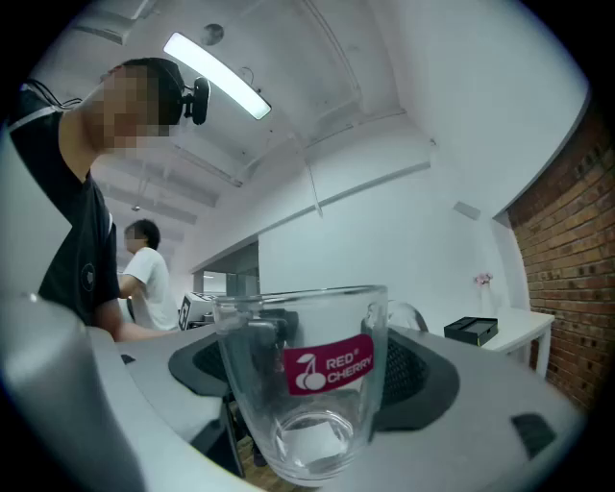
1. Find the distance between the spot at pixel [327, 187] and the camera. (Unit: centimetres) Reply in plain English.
The spot at pixel [327, 187] has a depth from the camera of 155.5cm.
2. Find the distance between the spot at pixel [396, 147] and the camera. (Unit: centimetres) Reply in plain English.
The spot at pixel [396, 147] has a depth from the camera of 121.3cm.
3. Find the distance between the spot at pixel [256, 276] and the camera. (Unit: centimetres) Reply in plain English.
The spot at pixel [256, 276] has a depth from the camera of 391.7cm.
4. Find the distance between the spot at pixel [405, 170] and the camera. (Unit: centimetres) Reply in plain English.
The spot at pixel [405, 170] has a depth from the camera of 115.4cm.
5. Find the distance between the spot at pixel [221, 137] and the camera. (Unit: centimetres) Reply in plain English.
The spot at pixel [221, 137] has a depth from the camera of 172.8cm.
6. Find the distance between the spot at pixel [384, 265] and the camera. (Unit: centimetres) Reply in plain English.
The spot at pixel [384, 265] has a depth from the camera of 114.9cm.
